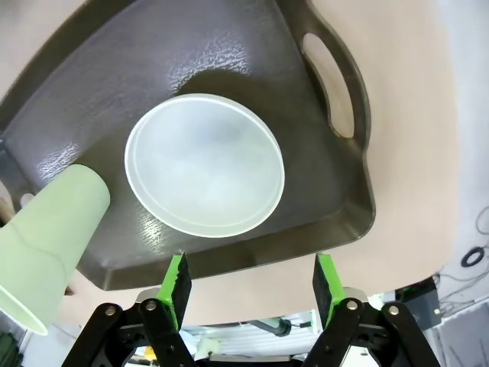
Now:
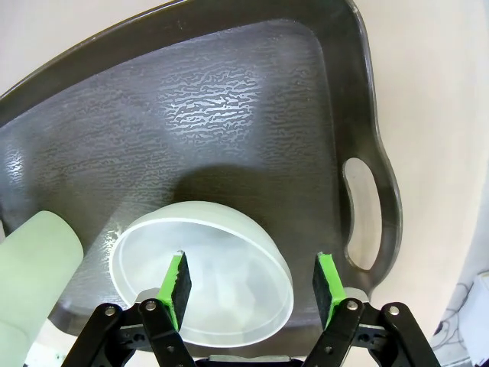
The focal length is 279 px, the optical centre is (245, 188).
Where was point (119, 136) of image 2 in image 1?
[120, 74]
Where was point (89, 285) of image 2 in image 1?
[120, 228]
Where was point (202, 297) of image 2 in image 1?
[215, 196]
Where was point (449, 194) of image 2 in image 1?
[412, 57]
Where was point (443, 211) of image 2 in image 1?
[413, 75]
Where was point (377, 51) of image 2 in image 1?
out of view
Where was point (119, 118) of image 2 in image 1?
[117, 59]
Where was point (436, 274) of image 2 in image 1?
[433, 144]
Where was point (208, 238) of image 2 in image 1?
[209, 138]
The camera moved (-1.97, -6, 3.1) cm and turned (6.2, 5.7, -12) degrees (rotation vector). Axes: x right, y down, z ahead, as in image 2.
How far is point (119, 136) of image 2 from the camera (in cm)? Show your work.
Same point in image 1: (120, 74)
Lens distortion: too large to triangulate
Depth by eye ≈ 17.1 cm
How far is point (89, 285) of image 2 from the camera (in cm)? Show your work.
Same point in image 1: (120, 228)
Lens distortion: too large to triangulate
Depth by eye ≈ 25.7 cm
